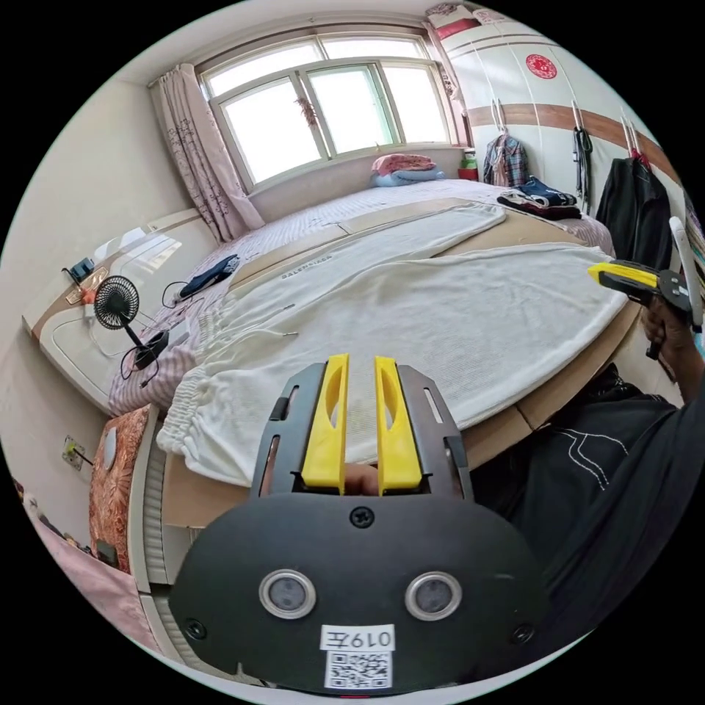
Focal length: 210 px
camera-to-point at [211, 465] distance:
0.247 m.
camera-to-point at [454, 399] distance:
0.243 m.
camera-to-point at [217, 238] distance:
2.061 m.
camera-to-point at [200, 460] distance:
0.253 m.
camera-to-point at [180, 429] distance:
0.286 m.
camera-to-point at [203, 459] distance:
0.254 m.
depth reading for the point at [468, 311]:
0.331 m.
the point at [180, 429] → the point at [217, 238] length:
2.830 m.
